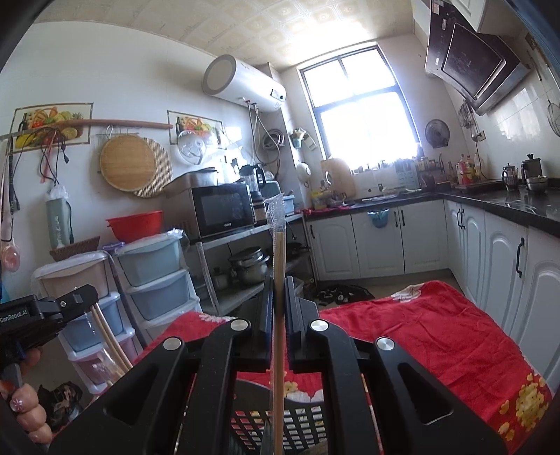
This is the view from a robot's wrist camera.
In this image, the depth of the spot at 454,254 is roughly 1.187 m.
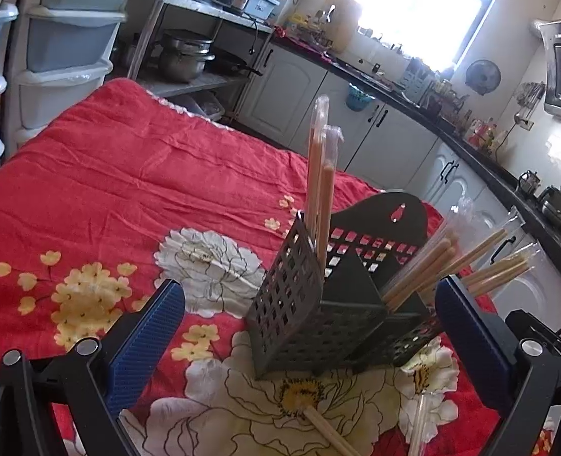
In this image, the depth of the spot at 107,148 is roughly 0.350 m.
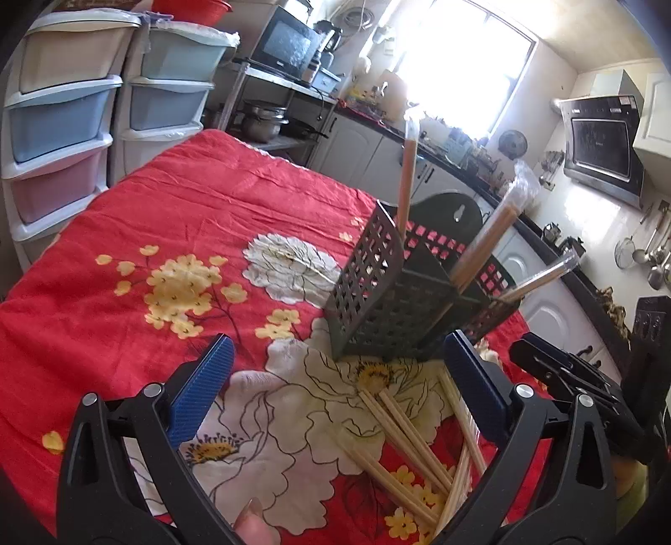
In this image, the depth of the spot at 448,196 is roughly 0.214 m.
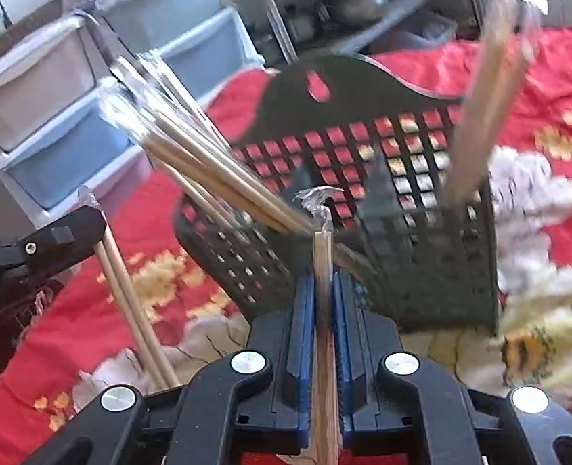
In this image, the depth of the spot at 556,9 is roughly 1.339 m.
